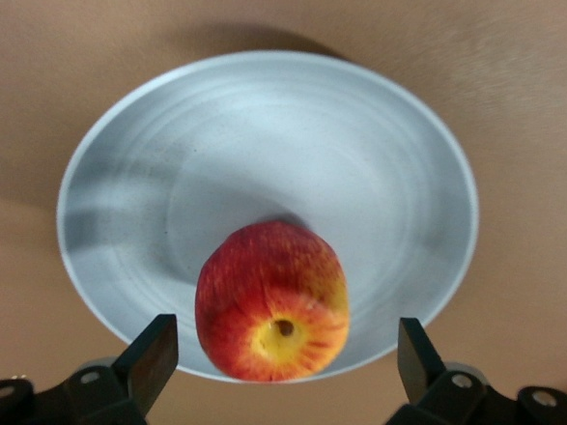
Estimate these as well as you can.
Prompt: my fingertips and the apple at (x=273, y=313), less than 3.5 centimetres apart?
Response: yep

